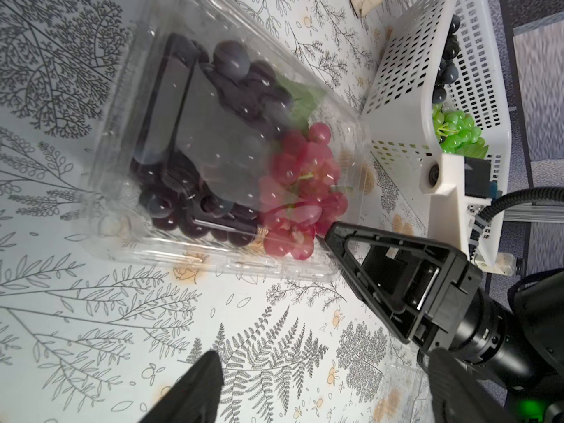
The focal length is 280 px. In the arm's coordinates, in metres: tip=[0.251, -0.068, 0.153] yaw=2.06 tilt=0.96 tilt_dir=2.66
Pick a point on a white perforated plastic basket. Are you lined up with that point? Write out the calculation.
White perforated plastic basket: at (398, 108)
Going straight down, the gripper lands at: (166, 287)
Offset right in the picture ≈ 0.182 m
Offset up in the picture ≈ 0.139 m
Picture right, in the arm's axes = (cos(yaw), sin(yaw)) = (cos(2.06), sin(2.06)) = (-0.470, 0.883)
Picture up, in the arm's axes = (-sin(yaw), cos(yaw)) = (-0.883, -0.470)
Move = offset right × picture right + offset up × picture up = 0.182 × (-0.470, 0.883) + 0.139 × (-0.883, -0.470) = (-0.208, 0.095) m
Target = tip + move = (0.251, -0.068) + (-0.208, 0.095) = (0.043, 0.027) m
Length of the move = √((-0.208)² + 0.095²) = 0.229 m
Lined up (within 0.02 m)? 0.229 ≥ 0.02, so no
